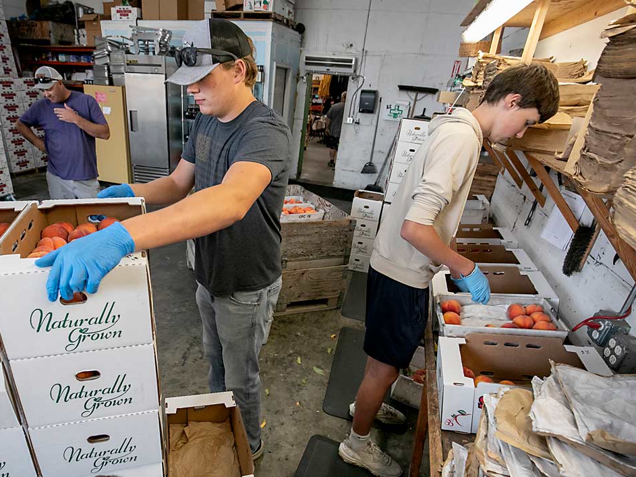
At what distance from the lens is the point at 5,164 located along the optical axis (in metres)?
5.55

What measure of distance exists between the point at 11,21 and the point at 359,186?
748cm

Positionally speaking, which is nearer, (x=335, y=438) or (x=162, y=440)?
(x=162, y=440)

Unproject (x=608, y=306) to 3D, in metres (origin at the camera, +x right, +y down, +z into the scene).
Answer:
(1.35, 0.32, 1.69)

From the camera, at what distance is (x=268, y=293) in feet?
5.46

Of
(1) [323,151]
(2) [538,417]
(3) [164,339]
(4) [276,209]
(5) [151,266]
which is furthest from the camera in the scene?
(1) [323,151]

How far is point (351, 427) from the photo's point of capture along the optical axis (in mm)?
2212

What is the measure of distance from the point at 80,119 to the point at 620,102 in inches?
159

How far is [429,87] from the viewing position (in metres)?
6.48

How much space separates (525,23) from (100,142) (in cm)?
647

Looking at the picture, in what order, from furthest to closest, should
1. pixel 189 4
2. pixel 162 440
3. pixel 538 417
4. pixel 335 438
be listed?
pixel 189 4, pixel 335 438, pixel 162 440, pixel 538 417

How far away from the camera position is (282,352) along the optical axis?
115 inches

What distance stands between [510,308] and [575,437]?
1.22 meters

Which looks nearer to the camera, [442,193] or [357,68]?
[442,193]

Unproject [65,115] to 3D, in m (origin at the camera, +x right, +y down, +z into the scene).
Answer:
(-2.32, -1.13, 3.39)

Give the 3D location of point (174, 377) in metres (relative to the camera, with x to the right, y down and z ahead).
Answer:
(-0.99, 0.96, 2.55)

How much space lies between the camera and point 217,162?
1466mm

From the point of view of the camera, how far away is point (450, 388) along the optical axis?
128 centimetres

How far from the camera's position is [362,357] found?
2.93 meters

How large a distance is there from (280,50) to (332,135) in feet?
9.27

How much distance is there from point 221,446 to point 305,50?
6.80m

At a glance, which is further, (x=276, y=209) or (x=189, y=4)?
(x=189, y=4)

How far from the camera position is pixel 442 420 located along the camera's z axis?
4.43 feet
